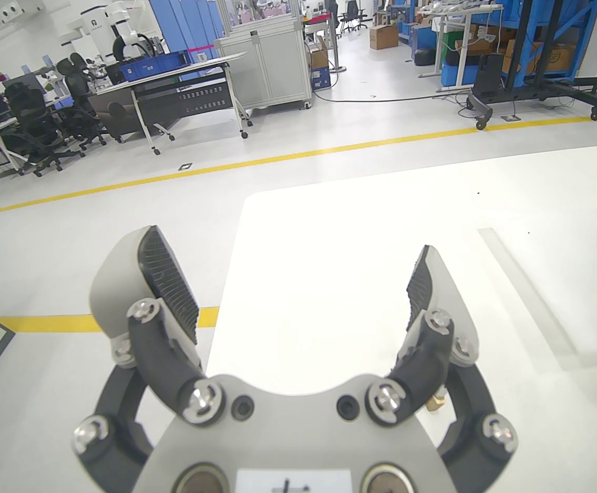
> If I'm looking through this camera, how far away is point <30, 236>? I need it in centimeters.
198.6 centimeters.
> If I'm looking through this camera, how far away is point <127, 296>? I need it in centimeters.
7.9 centimeters.
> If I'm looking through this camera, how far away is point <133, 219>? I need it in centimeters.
187.0 centimeters.
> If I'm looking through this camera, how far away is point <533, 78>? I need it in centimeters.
206.6 centimeters.
